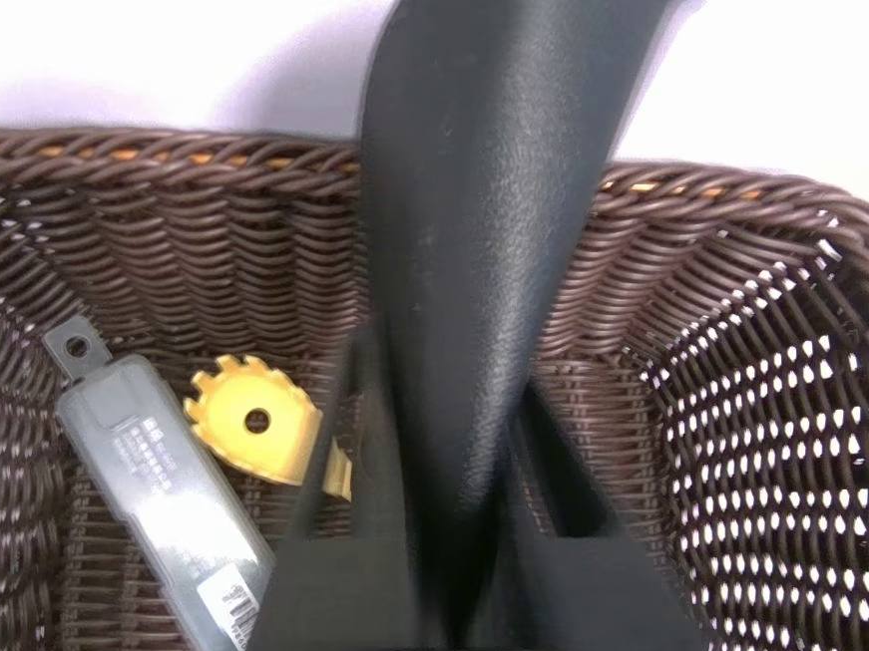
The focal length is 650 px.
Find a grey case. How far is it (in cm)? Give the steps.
Position in the image: (165, 479)
Edges: (129, 528), (222, 473)
Apparent size = sqrt((222 - 129)^2 + (528 - 473)^2) = 108 px
Physical size ≈ 3.6 cm
Distance from the camera = focal length * physical size / apparent size = 650 * 3.6 / 108 = 21.7 cm
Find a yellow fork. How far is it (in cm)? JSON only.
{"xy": [258, 432], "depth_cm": 24.4}
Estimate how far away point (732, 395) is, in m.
0.228
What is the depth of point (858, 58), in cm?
15.5
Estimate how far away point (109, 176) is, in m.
0.171
